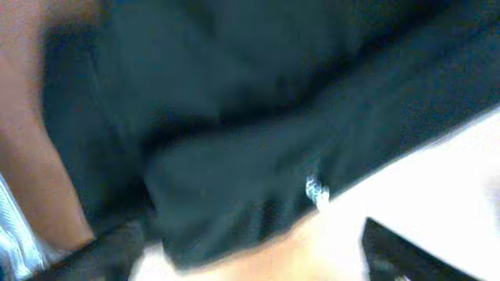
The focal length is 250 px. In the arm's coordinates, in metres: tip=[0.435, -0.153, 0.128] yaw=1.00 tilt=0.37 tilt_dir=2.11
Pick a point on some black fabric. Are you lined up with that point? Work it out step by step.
Black fabric: pixel (219, 98)
Spot straight below the gripper: (224, 158)
Error right in the image ≈ -0.003 m
Error up in the image ≈ 0.053 m
Image right, in the arm's axes = (cos(yaw), sin(yaw)) = (cos(1.00), sin(1.00)) = (0.540, 0.841)
Image up, in the arm's axes = (-sin(yaw), cos(yaw)) = (-0.841, 0.540)
Move = error right * image right + error up * image up = -0.003 * (0.540, 0.841) + 0.053 * (-0.841, 0.540) = (-0.046, 0.026) m
New position = tip + move = (0.435, -0.153) + (-0.046, 0.026) = (0.389, -0.127) m
Length of the move = sqrt((-0.046)^2 + 0.026^2) = 0.053 m
Lined up (within 0.02 m)? 0.053 >= 0.02, so no
